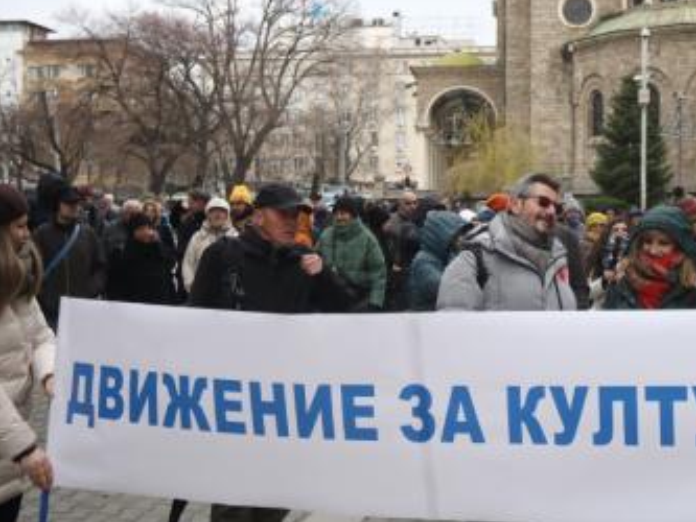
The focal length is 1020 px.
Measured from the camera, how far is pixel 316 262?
15.9 feet

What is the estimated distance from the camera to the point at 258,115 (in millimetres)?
50665

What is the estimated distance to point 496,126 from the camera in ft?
190

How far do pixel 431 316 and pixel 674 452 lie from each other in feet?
3.33

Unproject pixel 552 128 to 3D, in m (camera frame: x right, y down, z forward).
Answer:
(10.56, -6.84, 51.49)

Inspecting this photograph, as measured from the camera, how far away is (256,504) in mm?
4156

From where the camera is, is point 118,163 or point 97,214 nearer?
point 97,214

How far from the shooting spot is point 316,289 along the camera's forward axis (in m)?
4.97

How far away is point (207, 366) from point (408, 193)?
10908 millimetres

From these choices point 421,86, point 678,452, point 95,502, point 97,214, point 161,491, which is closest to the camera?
point 678,452

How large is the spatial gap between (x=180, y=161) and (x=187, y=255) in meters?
55.2

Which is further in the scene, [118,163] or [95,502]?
[118,163]

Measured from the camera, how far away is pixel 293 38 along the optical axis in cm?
4847

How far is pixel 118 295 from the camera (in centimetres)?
970

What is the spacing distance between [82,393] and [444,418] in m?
1.53

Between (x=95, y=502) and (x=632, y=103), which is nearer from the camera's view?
(x=95, y=502)

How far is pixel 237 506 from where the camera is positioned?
443 cm

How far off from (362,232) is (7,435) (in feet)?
19.2

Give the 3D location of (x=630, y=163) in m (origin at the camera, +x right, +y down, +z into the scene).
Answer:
(12.15, -4.18, 42.76)

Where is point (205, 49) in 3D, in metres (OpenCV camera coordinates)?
(-6.31, -9.50, 45.80)

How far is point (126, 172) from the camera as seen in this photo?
2950 inches

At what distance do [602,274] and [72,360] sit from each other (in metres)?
10.6

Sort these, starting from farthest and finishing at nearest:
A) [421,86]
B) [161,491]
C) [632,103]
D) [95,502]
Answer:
[421,86] > [632,103] > [95,502] > [161,491]
